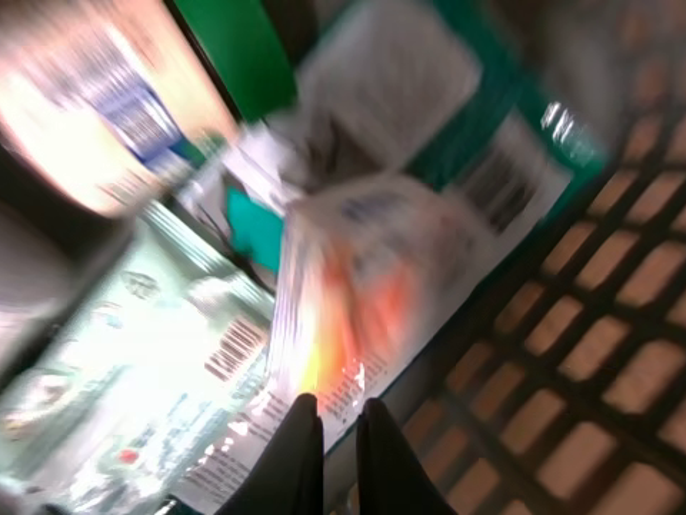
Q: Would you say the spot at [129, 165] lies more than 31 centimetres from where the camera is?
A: nope
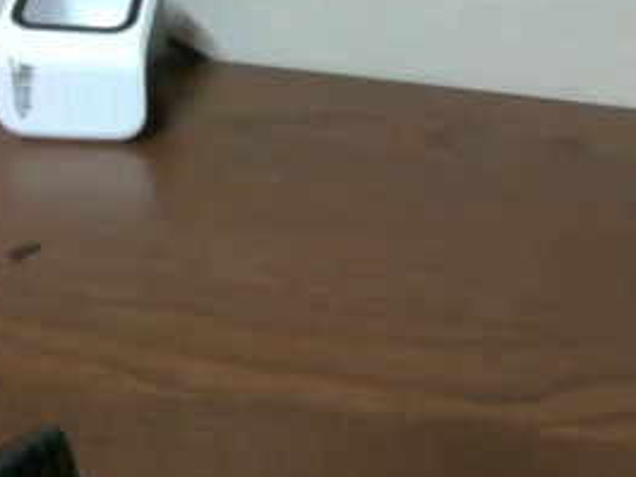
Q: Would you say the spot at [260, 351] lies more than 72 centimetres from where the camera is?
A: nope
